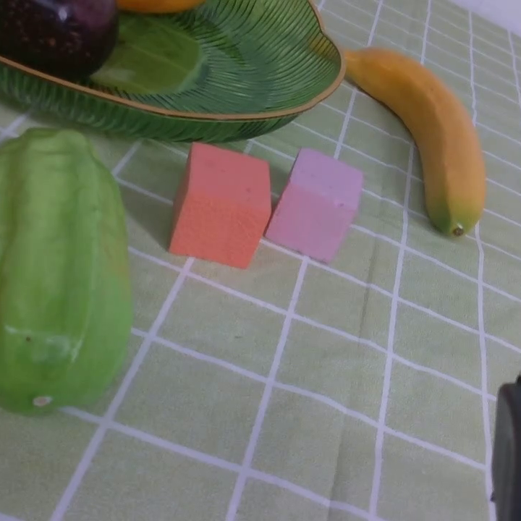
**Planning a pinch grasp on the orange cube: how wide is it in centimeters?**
I'd put it at 3.9 cm.

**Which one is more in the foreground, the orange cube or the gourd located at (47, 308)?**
The nearer one is the gourd.

